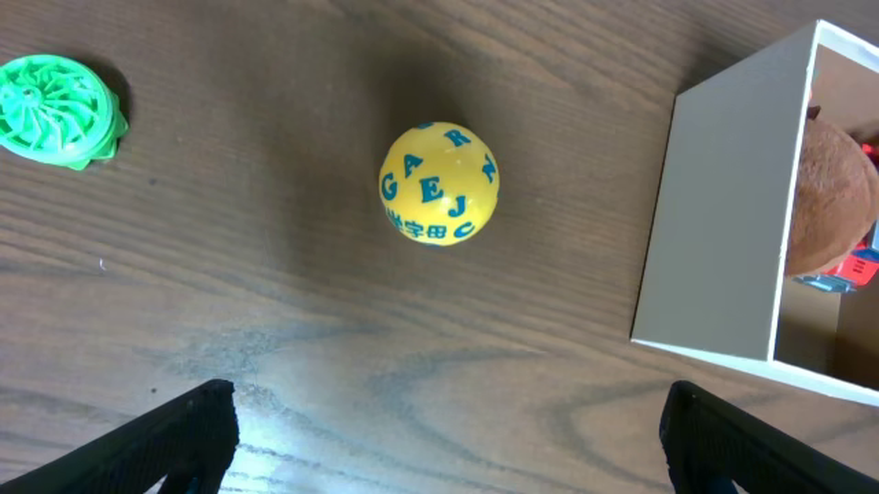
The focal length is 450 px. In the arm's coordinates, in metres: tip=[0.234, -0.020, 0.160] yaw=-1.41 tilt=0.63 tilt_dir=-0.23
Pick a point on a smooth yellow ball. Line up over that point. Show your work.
Smooth yellow ball: pixel (437, 177)
Where the gripper would land: (361, 337)
Error right in the image ≈ 0.027 m
Error up in the image ≈ 0.081 m
Image right, in the arm's axes = (cos(yaw), sin(yaw)) = (cos(-1.41), sin(-1.41)) = (0.160, -0.987)
Image up, in the arm's axes = (-sin(yaw), cos(yaw)) = (0.987, 0.160)
Move = error right × image right + error up × image up = 0.027 × (0.160, -0.987) + 0.081 × (0.987, 0.160) = (0.084, -0.014) m
New position = tip + move = (0.234, -0.020) + (0.084, -0.014) = (0.318, -0.034) m
Distance to move = √(0.084² + (-0.014)²) = 0.085 m
Already lined up (within 0.02 m)? 0.085 ≥ 0.02, so no
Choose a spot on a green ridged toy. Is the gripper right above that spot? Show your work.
Green ridged toy: pixel (62, 121)
Where the gripper would land: (361, 337)
Error right in the image ≈ -0.147 m
Error up in the image ≈ 0.105 m
Image right, in the arm's axes = (cos(yaw), sin(yaw)) = (cos(-1.41), sin(-1.41)) = (0.160, -0.987)
Image up, in the arm's axes = (-sin(yaw), cos(yaw)) = (0.987, 0.160)
Move = error right × image right + error up × image up = -0.147 × (0.160, -0.987) + 0.105 × (0.987, 0.160) = (0.080, 0.162) m
New position = tip + move = (0.234, -0.020) + (0.080, 0.162) = (0.314, 0.142) m
Distance to move = √(0.080² + 0.162²) = 0.181 m
Lined up (within 0.02 m)? 0.181 ≥ 0.02, so no
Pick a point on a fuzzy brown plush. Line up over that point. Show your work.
Fuzzy brown plush: pixel (838, 177)
Where the gripper would land: (361, 337)
Error right in the image ≈ 0.267 m
Error up in the image ≈ 0.096 m
Image right, in the arm's axes = (cos(yaw), sin(yaw)) = (cos(-1.41), sin(-1.41)) = (0.160, -0.987)
Image up, in the arm's axes = (-sin(yaw), cos(yaw)) = (0.987, 0.160)
Move = error right × image right + error up × image up = 0.267 × (0.160, -0.987) + 0.096 × (0.987, 0.160) = (0.137, -0.248) m
New position = tip + move = (0.234, -0.020) + (0.137, -0.248) = (0.371, -0.268) m
Distance to move = √(0.137² + (-0.248)²) = 0.283 m
Already lined up (within 0.02 m)? 0.283 ≥ 0.02, so no
